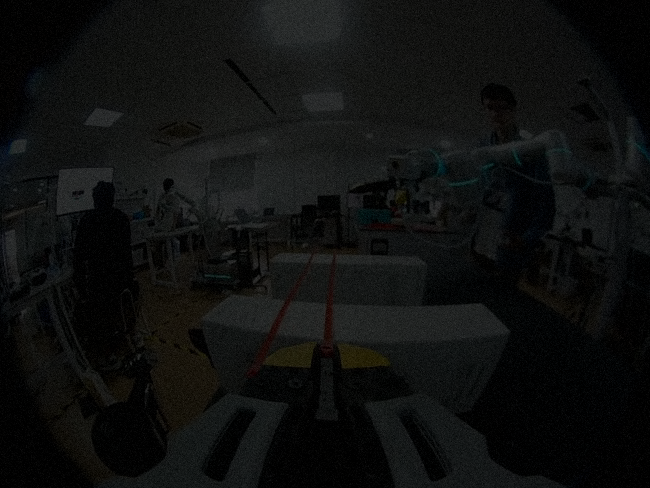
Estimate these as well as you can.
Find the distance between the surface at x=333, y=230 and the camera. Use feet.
17 feet
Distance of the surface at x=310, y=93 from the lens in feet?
8 feet
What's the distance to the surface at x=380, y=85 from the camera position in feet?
7 feet
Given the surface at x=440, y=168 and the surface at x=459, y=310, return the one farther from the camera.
the surface at x=440, y=168
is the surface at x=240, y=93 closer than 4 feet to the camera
no
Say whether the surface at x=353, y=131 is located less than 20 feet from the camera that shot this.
yes
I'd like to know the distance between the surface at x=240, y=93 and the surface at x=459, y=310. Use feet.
11 feet
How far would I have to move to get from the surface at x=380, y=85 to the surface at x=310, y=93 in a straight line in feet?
3 feet
